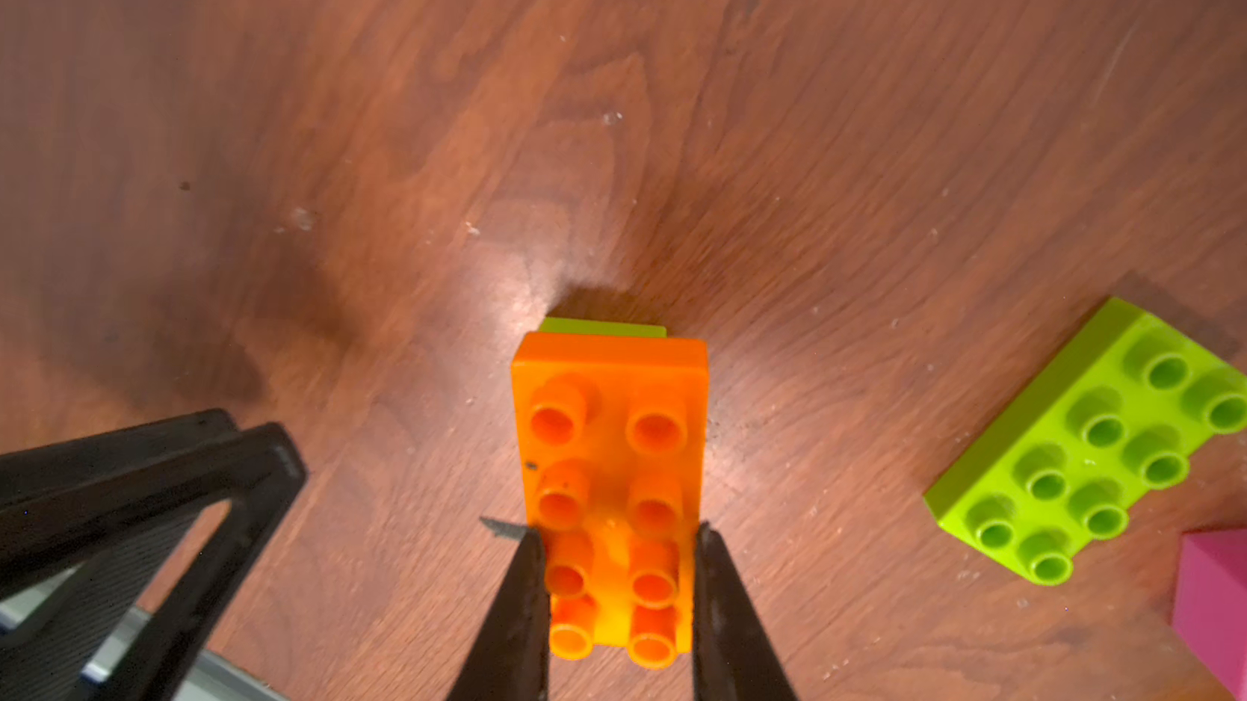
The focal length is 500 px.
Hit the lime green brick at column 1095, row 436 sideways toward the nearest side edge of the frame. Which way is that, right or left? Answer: Right
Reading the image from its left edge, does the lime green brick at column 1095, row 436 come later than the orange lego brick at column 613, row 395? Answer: Yes
